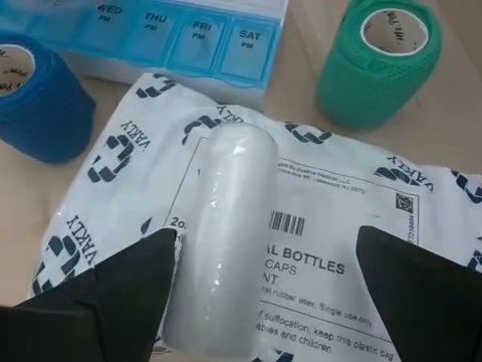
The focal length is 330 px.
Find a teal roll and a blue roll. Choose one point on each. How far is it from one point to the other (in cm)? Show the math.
Teal roll: at (381, 60), depth ≈ 13.9 cm
Blue roll: at (14, 96), depth ≈ 13.7 cm
Difference in the image plane ≈ 15.8 cm
Depth difference = 13.9 - 13.7 = 0.2 cm
Distance = √(difference in the image plane² + depth difference²) = √(15.8² + 0.2²) = 15.8 cm
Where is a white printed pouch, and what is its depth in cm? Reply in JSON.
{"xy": [316, 250], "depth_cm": 11.9}
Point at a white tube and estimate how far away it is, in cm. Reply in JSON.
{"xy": [219, 231], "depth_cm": 10.0}
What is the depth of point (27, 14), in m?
0.177
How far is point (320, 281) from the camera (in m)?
0.114
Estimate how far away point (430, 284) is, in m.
0.072
